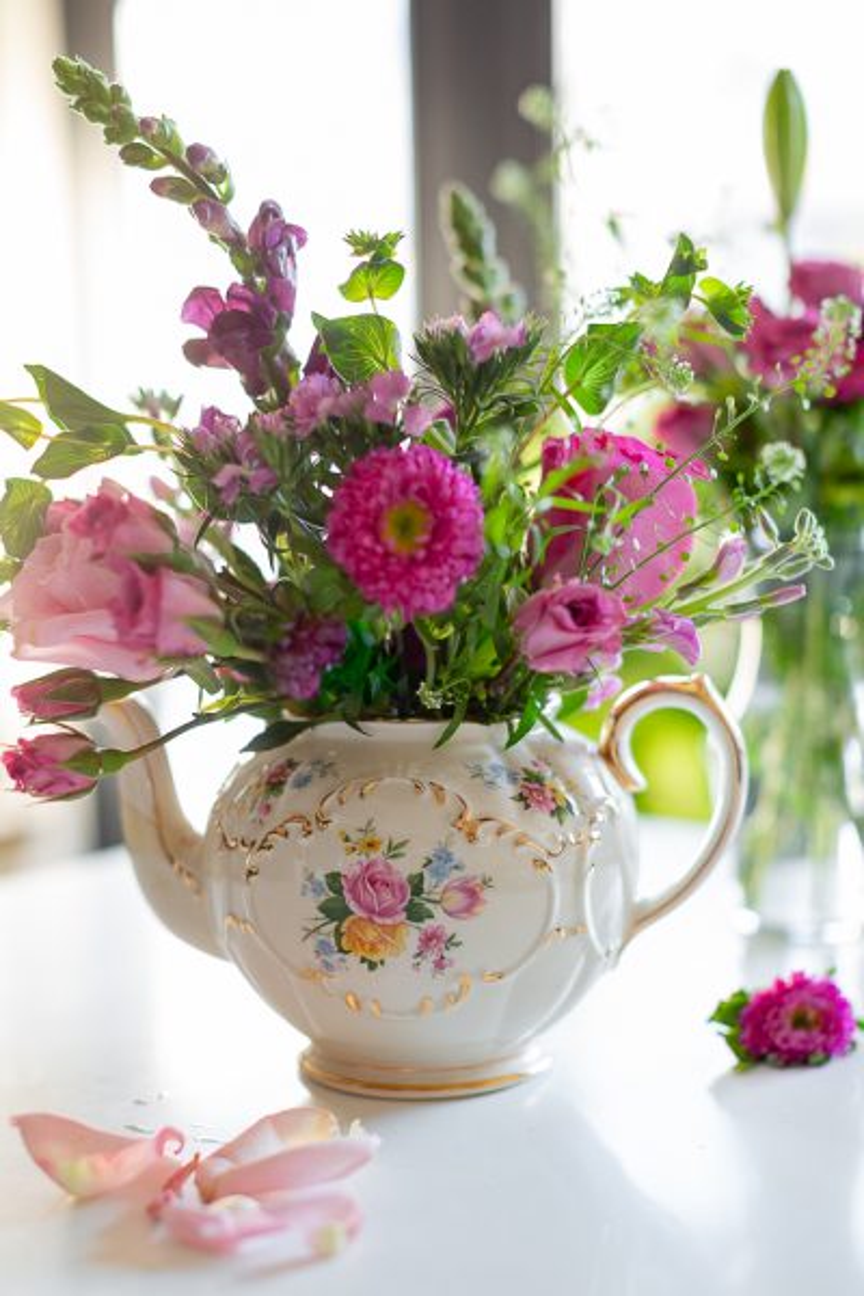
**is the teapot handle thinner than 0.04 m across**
no

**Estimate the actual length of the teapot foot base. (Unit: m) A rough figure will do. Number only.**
0.09

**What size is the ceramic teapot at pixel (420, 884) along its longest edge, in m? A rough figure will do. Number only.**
0.21

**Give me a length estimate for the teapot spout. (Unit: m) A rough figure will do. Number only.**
0.10

